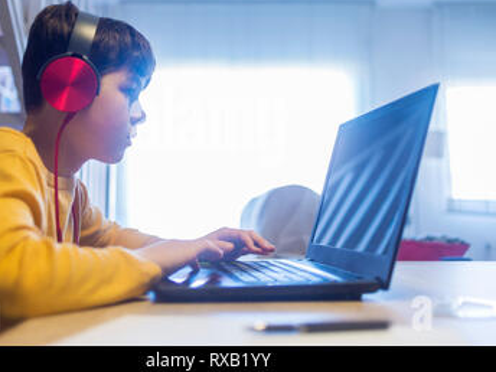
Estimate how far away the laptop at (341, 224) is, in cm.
65.8
